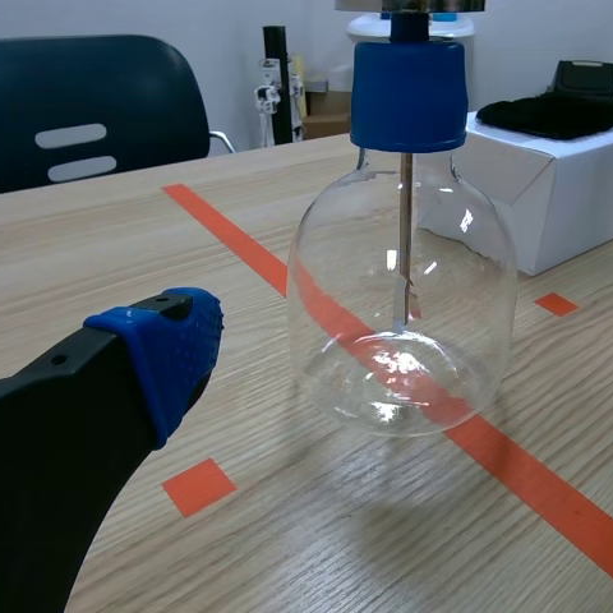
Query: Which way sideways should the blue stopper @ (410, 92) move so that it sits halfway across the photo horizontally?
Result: Left.
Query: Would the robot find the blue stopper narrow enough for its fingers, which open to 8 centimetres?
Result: Yes.
